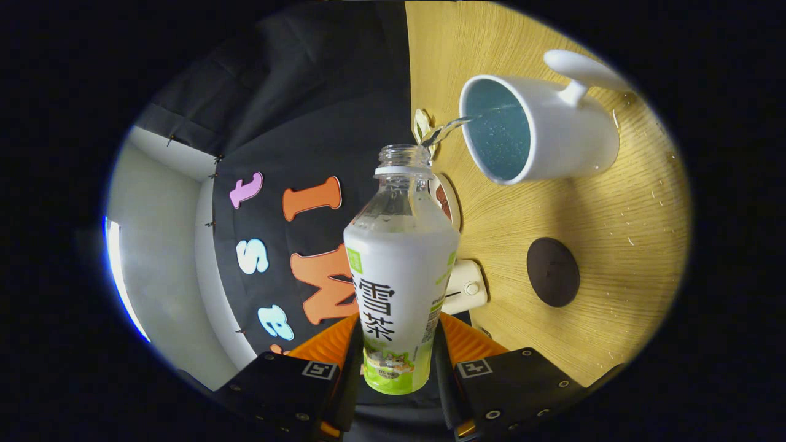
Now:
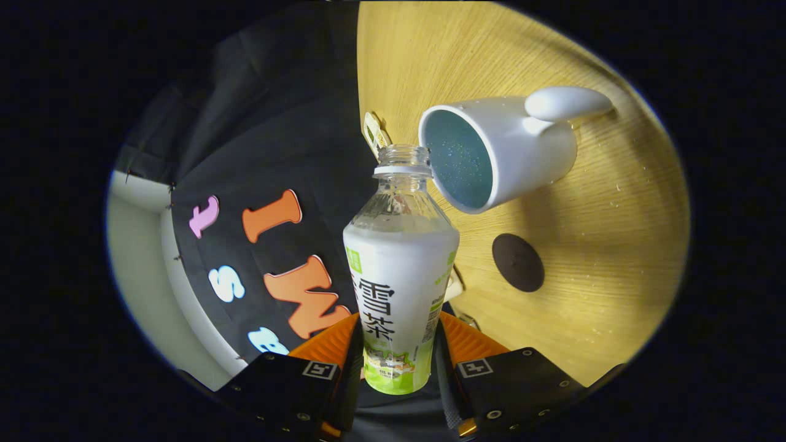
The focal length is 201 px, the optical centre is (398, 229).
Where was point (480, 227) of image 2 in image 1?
[518, 230]
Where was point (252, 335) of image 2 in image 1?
[261, 311]
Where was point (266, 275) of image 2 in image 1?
[294, 254]
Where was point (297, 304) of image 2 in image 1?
[316, 288]
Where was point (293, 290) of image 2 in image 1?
[316, 274]
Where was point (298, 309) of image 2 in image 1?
[316, 293]
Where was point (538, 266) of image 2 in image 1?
[574, 277]
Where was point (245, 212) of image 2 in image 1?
[287, 192]
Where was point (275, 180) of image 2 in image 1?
[321, 166]
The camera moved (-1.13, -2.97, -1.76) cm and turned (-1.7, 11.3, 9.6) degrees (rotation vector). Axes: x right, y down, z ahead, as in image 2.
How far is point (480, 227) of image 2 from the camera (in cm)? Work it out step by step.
In image 1: (518, 230)
Lens distortion: too large to triangulate
Depth by eye ≈ 30.6 cm
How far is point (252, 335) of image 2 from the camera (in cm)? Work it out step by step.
In image 1: (261, 311)
Lens distortion: too large to triangulate
Depth by eye ≈ 67.2 cm
